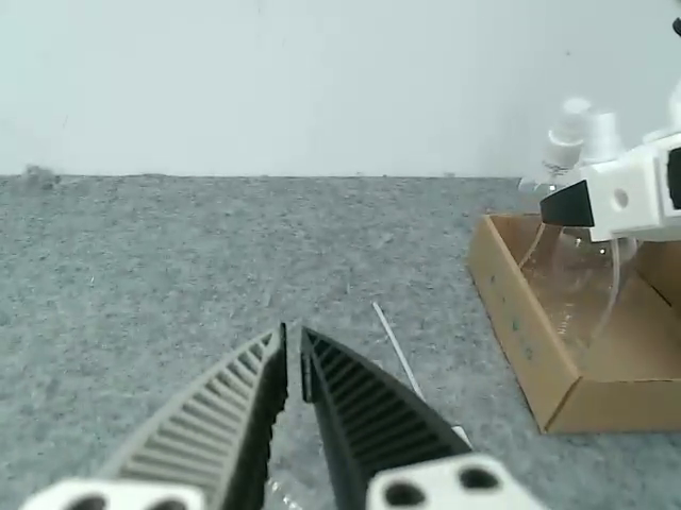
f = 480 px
Q1. Can you tell how far point (439, 402) is from the camera?
A1. 29.4 cm

Q2. Can you tell how far point (626, 347) is from the camera?
A2. 34.0 cm

Q3. Can you tell how far point (470, 277) is from the camera?
A3. 39.1 cm

Q4. Can you tell how far point (143, 468) is from the camera?
A4. 7.7 cm

Q5. Can you tell how far point (66, 255) is from the camera?
A5. 37.9 cm

Q6. Can you tell how far point (115, 441) is from the camera?
A6. 26.1 cm

